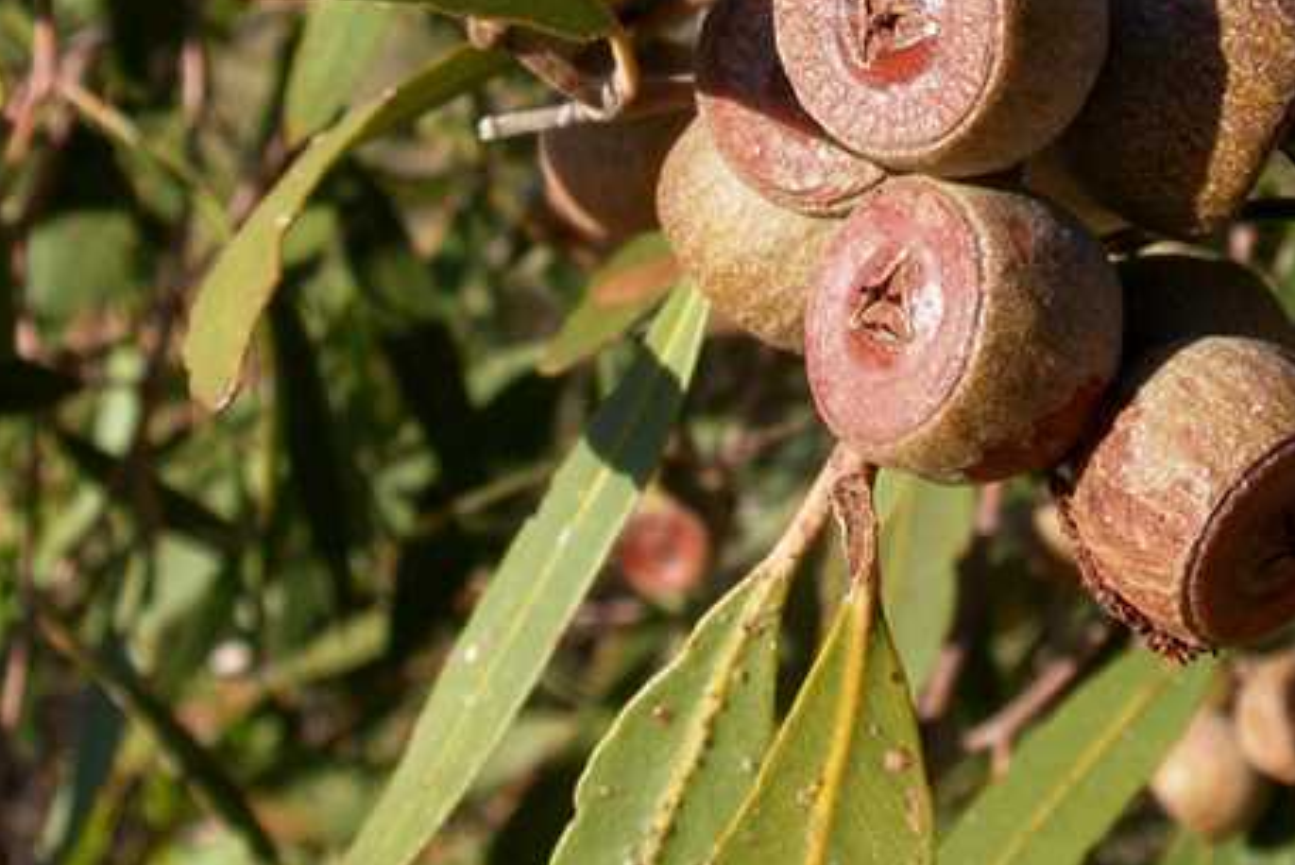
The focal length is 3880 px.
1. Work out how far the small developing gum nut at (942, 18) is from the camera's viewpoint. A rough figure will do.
It's roughly 160mm from the lens.
